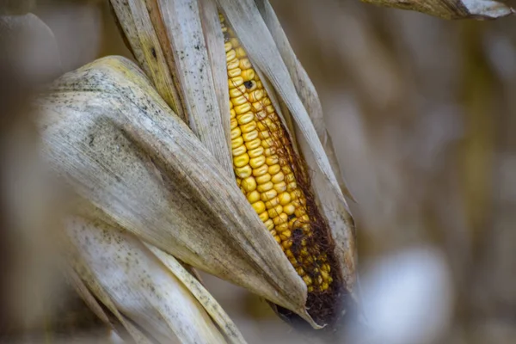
- the dry papery husk at pixel (158, 178) width across: 5.9 centimetres
- camera-to-dry papery husk at pixel (158, 178) distance: 38.8 centimetres
